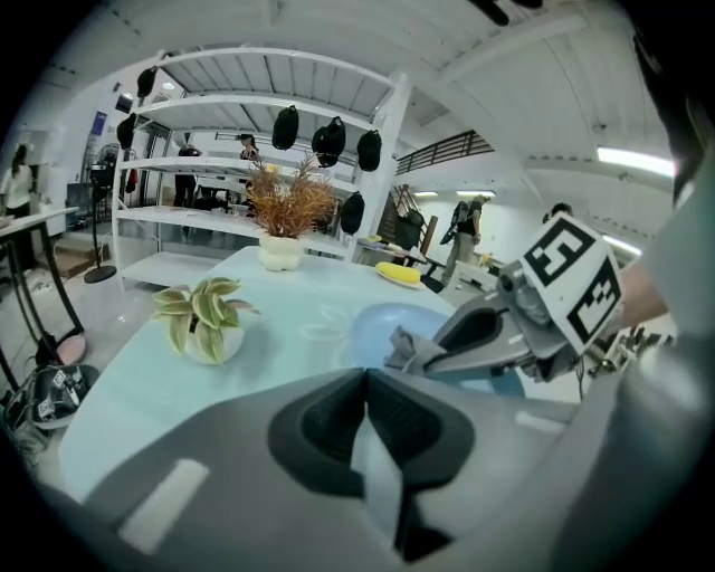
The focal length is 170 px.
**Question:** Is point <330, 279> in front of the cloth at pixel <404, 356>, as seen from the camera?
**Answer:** No

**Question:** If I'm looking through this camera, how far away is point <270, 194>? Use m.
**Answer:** 0.290 metres

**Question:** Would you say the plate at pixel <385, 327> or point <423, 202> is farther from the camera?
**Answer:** Point <423, 202>

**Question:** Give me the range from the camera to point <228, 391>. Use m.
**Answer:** 0.110 metres

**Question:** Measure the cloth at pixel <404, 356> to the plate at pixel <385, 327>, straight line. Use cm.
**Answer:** 10.8 centimetres

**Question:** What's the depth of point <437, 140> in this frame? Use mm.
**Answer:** 3713 millimetres

